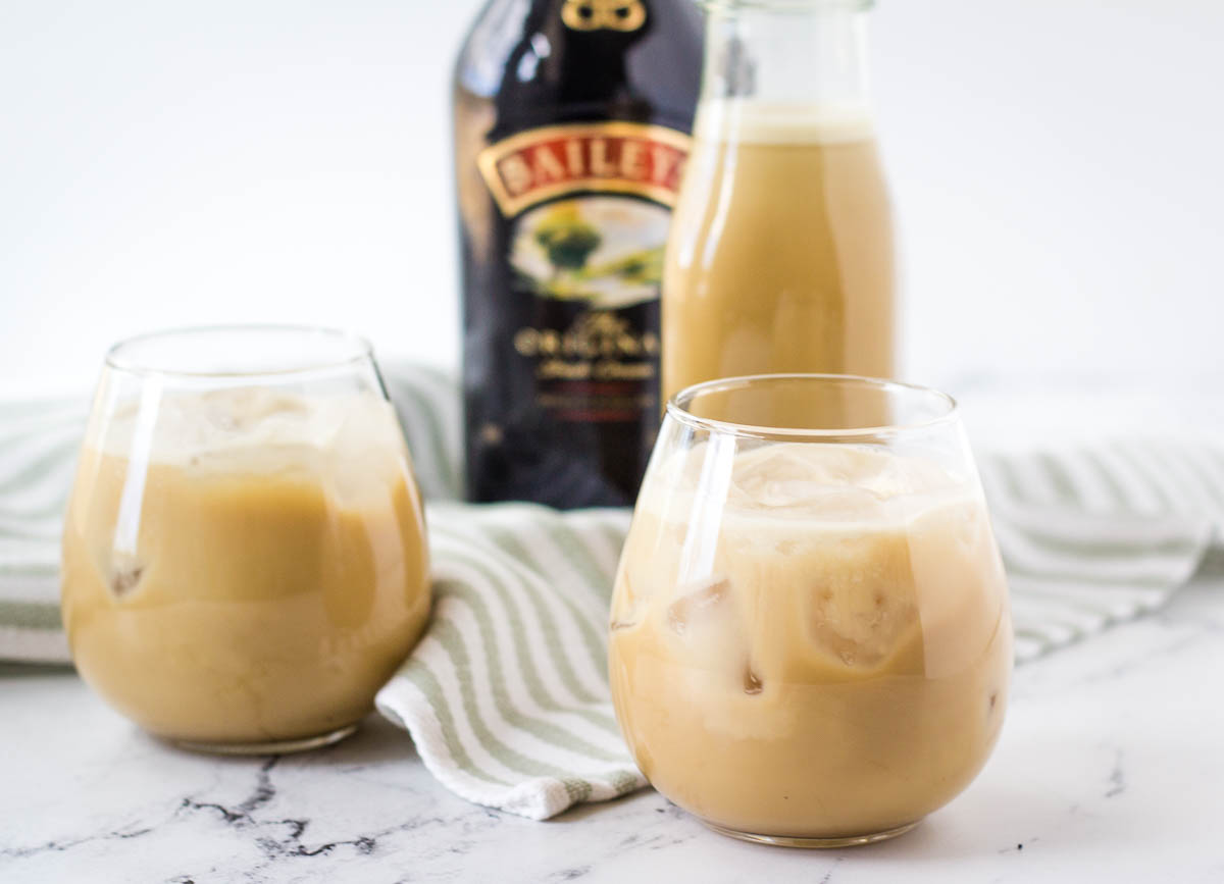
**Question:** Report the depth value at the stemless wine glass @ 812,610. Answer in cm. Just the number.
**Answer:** 50.0

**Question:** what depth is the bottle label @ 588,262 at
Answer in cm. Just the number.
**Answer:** 72.4

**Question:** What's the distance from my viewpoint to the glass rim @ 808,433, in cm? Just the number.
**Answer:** 49.4

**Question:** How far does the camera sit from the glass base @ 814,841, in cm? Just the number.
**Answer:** 52.6

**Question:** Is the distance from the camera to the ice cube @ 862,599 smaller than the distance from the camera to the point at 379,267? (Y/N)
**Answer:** Y.

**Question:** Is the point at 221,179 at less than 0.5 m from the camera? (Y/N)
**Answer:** N.

